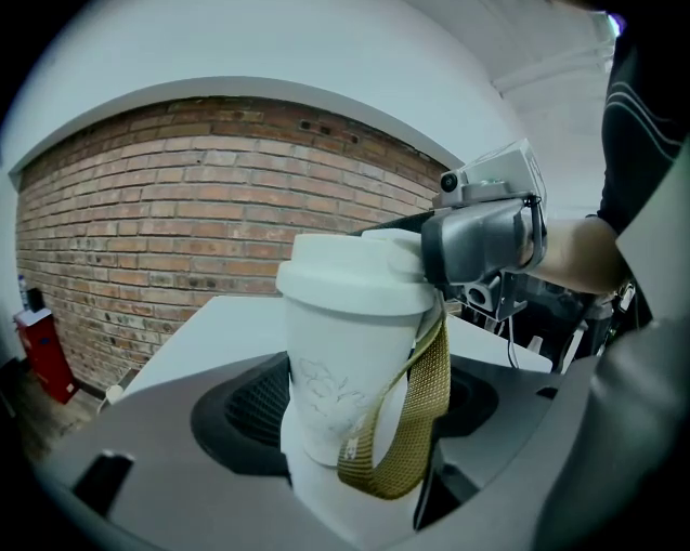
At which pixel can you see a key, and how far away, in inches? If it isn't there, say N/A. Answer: N/A
